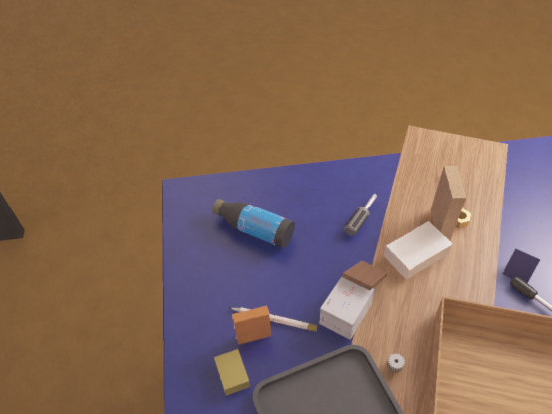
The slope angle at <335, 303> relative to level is 0°.
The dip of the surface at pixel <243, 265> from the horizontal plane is 0°.
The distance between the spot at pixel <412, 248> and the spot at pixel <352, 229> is 4.4 inches.
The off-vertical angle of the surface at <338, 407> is 90°.
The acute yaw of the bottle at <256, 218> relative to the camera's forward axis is 60°.
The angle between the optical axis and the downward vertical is 41°.
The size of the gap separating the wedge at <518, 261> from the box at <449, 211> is 4.1 inches.
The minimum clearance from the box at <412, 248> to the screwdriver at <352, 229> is 2.5 inches.
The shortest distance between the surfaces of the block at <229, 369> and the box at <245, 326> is 0.7 inches.
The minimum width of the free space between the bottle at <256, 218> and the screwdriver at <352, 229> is 3.5 inches.
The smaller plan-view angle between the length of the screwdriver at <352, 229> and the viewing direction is 35°.
